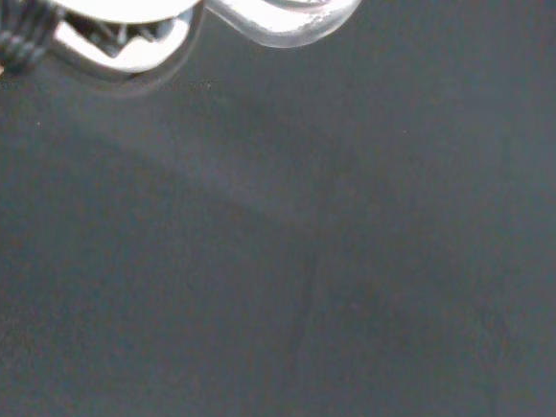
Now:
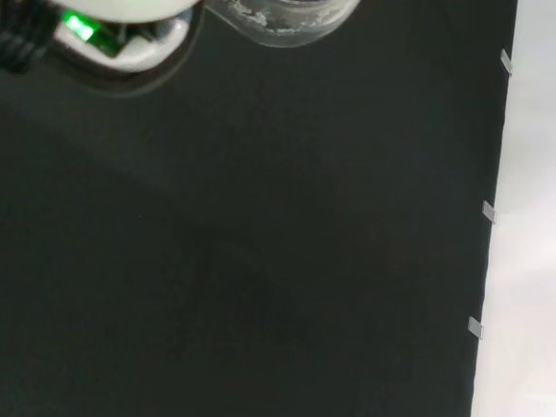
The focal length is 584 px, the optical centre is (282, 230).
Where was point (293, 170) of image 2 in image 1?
[385, 174]
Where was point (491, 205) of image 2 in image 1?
out of view
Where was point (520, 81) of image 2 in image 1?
out of view
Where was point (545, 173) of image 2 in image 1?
out of view
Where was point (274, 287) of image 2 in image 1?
[377, 299]
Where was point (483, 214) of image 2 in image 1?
out of view
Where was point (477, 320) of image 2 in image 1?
out of view
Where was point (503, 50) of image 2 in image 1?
out of view
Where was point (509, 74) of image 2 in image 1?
out of view
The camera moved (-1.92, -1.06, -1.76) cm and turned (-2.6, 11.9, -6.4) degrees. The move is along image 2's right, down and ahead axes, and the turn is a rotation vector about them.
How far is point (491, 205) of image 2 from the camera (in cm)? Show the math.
Match in image 1: out of view, so can't triangulate
Depth by eye ≈ 81.2 cm
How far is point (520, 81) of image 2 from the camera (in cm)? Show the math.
Match in image 1: out of view, so can't triangulate
Depth by eye ≈ 85.5 cm
